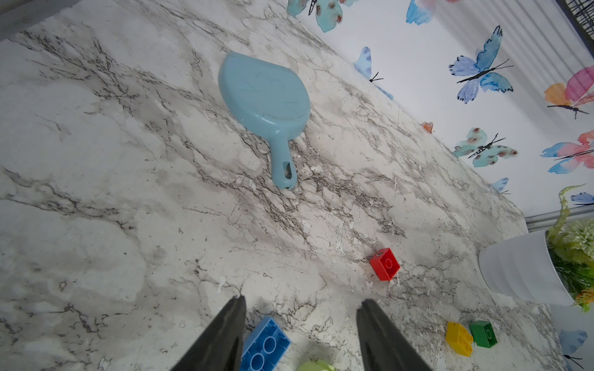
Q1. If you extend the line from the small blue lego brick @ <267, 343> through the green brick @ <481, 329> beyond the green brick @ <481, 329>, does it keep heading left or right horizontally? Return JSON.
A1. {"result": "right"}

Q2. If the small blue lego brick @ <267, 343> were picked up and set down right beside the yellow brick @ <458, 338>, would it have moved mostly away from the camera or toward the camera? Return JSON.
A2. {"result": "away from the camera"}

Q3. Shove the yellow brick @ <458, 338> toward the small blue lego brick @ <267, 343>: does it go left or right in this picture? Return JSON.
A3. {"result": "left"}

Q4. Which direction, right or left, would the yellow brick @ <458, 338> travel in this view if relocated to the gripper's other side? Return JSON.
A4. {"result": "left"}

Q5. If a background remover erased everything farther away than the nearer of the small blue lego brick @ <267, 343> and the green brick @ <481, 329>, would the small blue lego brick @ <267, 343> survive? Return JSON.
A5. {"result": "yes"}

